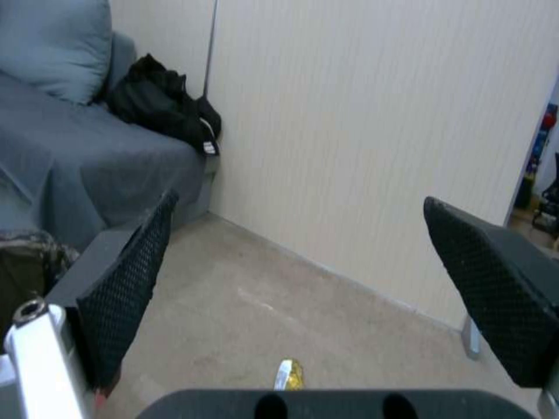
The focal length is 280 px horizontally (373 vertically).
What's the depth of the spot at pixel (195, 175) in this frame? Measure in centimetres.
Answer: ~116.8 cm
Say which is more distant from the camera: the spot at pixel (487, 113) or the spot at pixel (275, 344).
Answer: the spot at pixel (487, 113)
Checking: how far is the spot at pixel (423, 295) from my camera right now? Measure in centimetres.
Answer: ~117.0 cm
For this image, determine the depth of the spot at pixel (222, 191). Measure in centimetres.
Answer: ~140.4 cm
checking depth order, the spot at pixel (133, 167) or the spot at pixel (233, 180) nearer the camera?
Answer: the spot at pixel (133, 167)
